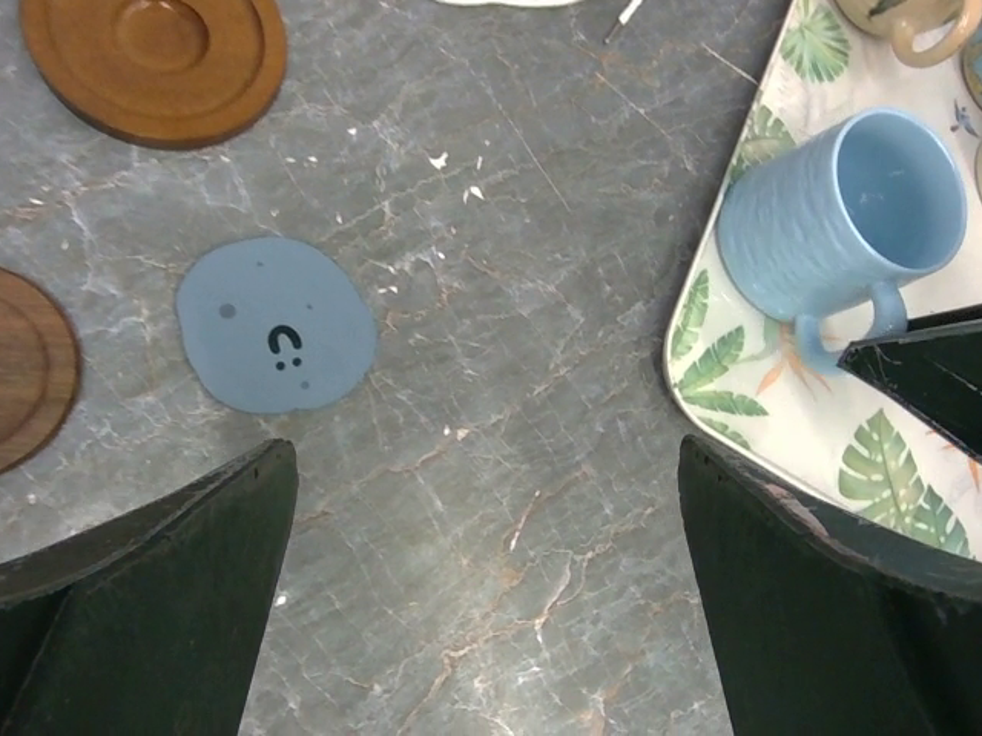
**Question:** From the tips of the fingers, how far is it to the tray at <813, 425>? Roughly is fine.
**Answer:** 318 mm.

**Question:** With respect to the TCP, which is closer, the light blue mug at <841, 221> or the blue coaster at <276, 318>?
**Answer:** The blue coaster.

